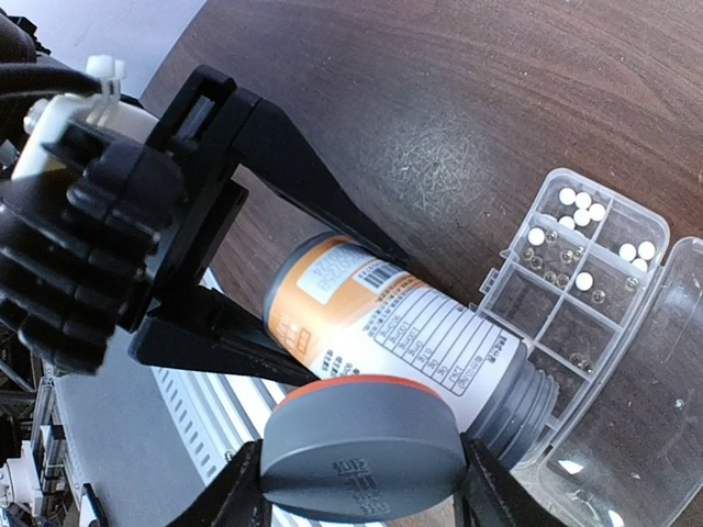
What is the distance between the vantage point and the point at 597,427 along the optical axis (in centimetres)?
13.4

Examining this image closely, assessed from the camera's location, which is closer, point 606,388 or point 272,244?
point 606,388

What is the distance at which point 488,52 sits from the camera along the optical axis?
19.8cm

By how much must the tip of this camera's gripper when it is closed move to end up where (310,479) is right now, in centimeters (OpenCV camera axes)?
(-1.2, -0.6, -2.0)

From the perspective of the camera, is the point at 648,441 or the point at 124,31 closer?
the point at 648,441

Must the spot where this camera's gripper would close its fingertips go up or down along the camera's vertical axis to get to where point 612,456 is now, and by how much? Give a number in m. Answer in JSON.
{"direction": "down", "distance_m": 0.035}

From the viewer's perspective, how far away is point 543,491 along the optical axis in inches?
5.48

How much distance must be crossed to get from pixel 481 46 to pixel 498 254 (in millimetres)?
135

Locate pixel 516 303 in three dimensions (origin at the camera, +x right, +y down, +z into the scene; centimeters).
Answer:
(7.6, 2.0, 16.5)

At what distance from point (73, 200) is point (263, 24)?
0.401m

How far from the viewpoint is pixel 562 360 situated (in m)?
0.149

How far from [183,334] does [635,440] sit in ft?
0.634

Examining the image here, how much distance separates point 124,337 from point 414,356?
0.381 m

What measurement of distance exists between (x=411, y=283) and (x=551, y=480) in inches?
4.80

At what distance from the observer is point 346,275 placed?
0.406 ft

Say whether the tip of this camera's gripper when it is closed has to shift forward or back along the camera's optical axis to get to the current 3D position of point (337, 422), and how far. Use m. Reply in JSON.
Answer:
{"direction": "back", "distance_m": 0.022}

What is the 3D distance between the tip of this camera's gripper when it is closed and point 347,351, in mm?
34

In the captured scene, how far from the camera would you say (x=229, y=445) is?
0.245 meters

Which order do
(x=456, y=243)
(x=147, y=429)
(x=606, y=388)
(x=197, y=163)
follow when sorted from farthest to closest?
1. (x=147, y=429)
2. (x=456, y=243)
3. (x=606, y=388)
4. (x=197, y=163)

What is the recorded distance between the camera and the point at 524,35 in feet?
0.612

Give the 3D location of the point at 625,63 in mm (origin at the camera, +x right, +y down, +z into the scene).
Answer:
(151, -111, 151)

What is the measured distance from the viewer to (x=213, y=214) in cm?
14.4

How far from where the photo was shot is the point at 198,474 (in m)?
0.259

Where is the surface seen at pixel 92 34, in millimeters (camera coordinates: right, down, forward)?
(-427, -366, 419)

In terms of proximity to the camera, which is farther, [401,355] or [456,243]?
[456,243]

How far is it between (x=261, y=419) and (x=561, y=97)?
0.904ft

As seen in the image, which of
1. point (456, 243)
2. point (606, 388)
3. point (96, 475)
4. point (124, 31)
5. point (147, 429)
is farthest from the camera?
point (124, 31)
